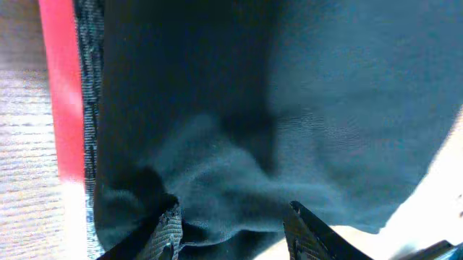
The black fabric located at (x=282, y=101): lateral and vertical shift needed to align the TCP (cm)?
right: 2.8 centimeters, up: 2.9 centimeters

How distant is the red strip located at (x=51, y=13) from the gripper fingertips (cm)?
9.8 centimeters

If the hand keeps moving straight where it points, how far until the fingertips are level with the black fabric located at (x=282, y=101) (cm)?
5.3 centimeters

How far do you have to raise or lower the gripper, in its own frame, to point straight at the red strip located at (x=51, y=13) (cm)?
up: 7.3 centimeters

